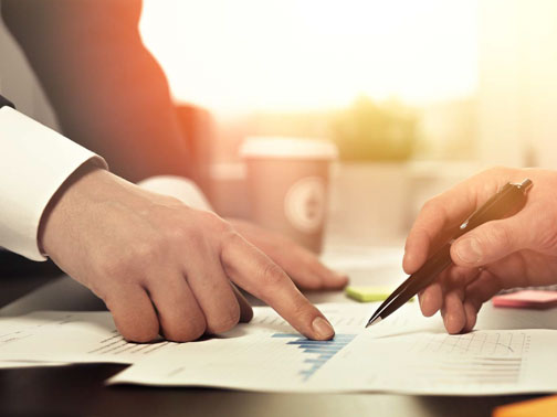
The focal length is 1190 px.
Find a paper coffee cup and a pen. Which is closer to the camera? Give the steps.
Paper coffee cup: pixel (290, 185), depth ≈ 115.9 cm
Pen: pixel (443, 254), depth ≈ 71.9 cm
Compare the depths: 71.9 < 115.9
Answer: pen
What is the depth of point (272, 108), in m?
1.472
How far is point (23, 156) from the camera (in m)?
0.729
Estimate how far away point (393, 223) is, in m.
1.403
